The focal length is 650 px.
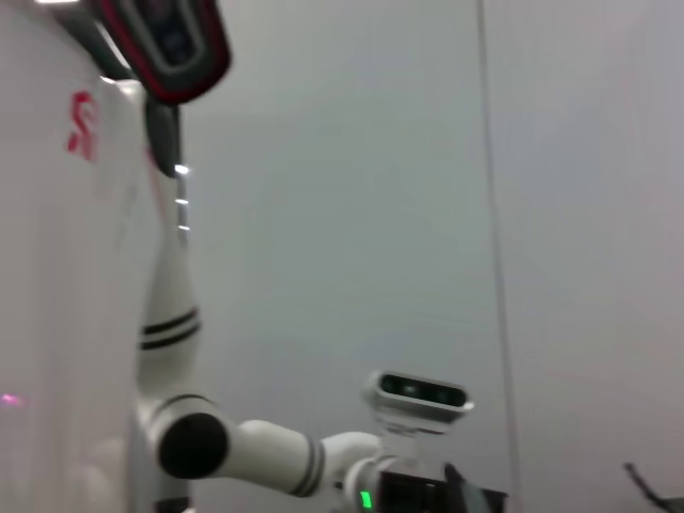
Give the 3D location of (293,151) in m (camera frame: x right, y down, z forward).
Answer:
(-0.071, -0.136, 0.818)

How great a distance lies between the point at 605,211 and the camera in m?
0.824

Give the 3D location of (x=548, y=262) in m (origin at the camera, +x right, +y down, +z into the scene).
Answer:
(0.250, 0.005, 0.814)

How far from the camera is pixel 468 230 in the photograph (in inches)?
32.10

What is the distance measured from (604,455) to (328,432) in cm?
33.4

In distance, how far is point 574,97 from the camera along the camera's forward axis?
83.8 centimetres

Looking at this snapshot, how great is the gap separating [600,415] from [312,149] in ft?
1.582

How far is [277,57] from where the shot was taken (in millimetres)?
831

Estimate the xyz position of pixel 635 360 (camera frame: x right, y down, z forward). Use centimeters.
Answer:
(35.2, 12.6, 80.3)

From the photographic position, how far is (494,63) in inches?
33.03

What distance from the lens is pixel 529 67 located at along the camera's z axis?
0.840 meters

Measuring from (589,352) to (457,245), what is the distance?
20.7cm

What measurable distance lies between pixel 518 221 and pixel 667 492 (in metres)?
0.369

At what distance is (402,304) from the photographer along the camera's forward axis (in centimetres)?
80.3

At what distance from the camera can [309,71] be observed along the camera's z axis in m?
0.830

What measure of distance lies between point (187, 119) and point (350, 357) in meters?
0.363

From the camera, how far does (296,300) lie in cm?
79.8

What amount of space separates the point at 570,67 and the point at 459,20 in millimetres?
156
